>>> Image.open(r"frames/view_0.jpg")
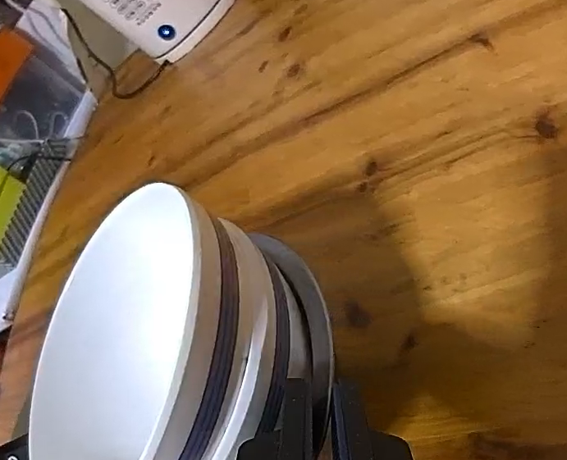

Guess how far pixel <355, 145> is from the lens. 27 cm
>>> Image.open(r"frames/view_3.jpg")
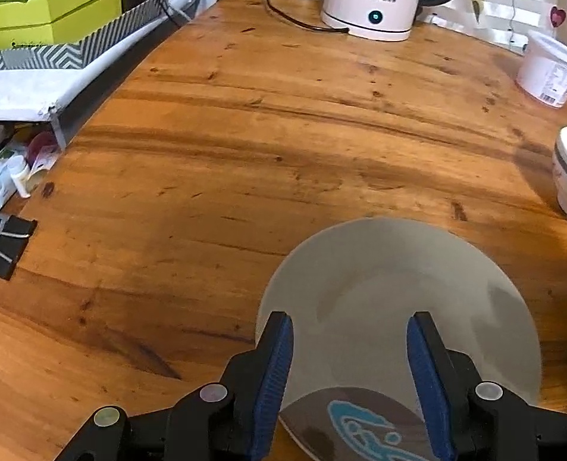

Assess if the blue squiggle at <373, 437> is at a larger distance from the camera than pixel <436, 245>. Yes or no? No
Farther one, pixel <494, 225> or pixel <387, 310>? Pixel <494, 225>
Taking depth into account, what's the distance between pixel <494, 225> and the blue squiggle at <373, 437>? 20 cm
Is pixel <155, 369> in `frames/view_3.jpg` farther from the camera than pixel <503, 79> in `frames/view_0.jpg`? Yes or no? No
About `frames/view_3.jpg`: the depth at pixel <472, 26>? 57 cm
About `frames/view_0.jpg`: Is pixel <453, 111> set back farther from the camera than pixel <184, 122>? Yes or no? No
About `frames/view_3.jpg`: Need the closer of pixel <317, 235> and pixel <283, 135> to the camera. Pixel <317, 235>
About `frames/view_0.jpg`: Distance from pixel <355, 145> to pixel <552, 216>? 12 cm
